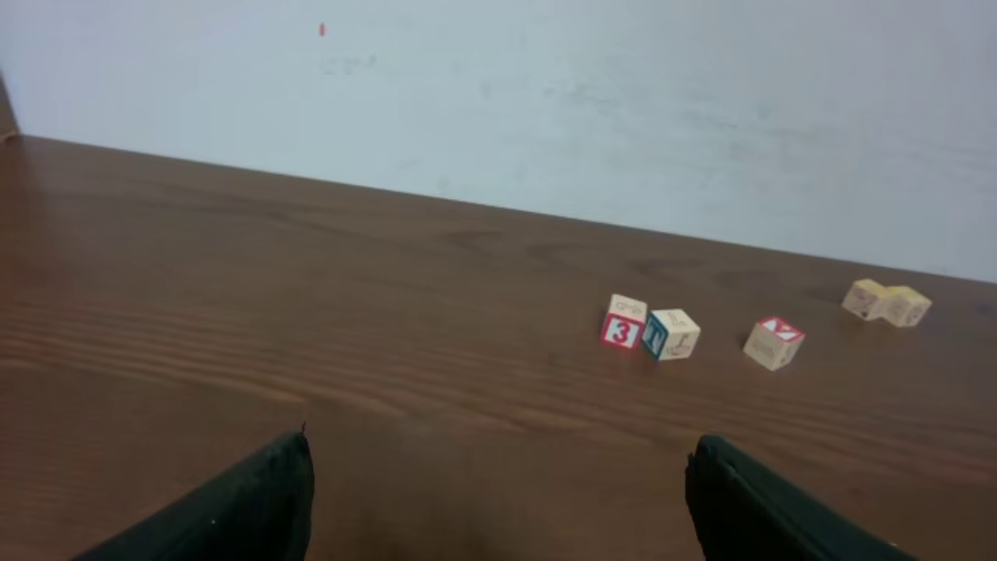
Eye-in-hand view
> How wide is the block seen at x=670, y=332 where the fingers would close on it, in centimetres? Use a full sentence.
The block seen at x=670, y=332 has a width of 4.3 cm.
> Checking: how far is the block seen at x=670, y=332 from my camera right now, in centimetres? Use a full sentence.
In camera coordinates, the block seen at x=670, y=332 has a depth of 38.9 cm.
